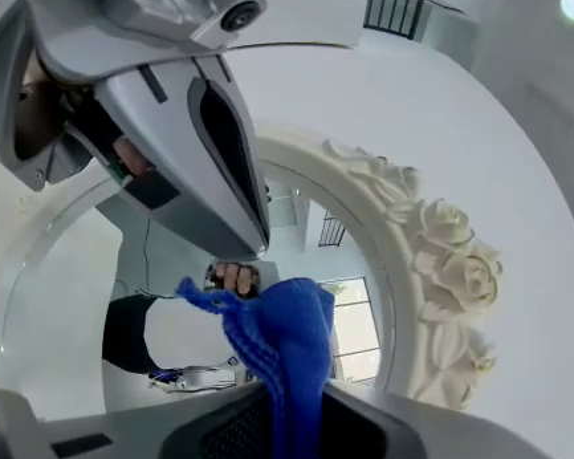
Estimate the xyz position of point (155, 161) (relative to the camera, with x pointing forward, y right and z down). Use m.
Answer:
(0.056, -0.039, -0.022)

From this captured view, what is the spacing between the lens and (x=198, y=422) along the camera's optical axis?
0.04 meters

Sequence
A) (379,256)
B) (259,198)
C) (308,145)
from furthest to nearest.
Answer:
(308,145), (379,256), (259,198)

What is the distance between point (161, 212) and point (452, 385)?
0.585ft

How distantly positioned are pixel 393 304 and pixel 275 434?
0.13m

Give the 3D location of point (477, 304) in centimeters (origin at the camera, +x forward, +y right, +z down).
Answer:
(9.4, 12.8, 4.3)

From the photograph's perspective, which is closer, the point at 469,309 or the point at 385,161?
the point at 469,309

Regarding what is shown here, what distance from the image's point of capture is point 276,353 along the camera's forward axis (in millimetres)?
81

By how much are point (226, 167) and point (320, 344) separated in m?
0.09

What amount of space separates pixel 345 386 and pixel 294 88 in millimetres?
441

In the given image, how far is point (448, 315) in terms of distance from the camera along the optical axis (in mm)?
102

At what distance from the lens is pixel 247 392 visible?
2.83 inches

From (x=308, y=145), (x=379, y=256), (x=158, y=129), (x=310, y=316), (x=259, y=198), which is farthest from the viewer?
(x=308, y=145)

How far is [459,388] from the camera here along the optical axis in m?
0.07

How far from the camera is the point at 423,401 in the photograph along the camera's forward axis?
0.08 meters

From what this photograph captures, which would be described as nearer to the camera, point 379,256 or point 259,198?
point 259,198

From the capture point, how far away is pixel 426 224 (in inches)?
5.52

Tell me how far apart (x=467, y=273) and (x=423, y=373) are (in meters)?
0.07

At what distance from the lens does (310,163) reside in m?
0.22

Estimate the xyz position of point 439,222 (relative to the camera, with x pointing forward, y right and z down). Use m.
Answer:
(0.134, 0.118, -0.011)

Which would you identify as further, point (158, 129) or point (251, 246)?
point (251, 246)

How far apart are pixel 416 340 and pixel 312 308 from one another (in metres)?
0.08

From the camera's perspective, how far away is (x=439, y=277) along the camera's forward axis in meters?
0.12
